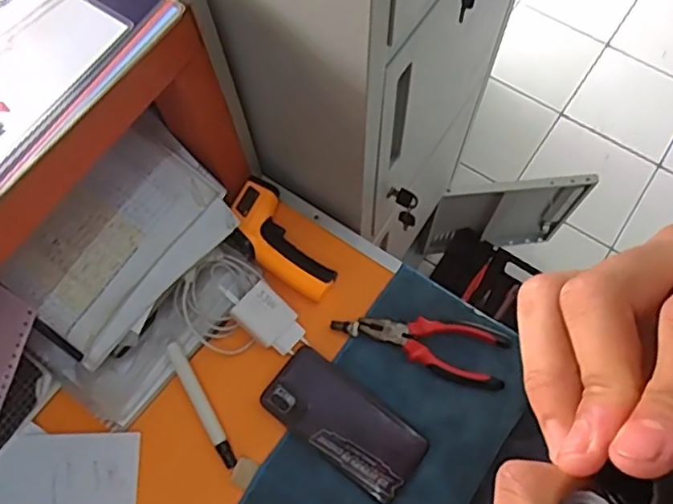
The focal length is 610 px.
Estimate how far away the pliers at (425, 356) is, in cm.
63.8
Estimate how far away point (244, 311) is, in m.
0.62
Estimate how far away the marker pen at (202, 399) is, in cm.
61.7
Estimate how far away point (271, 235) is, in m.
0.66
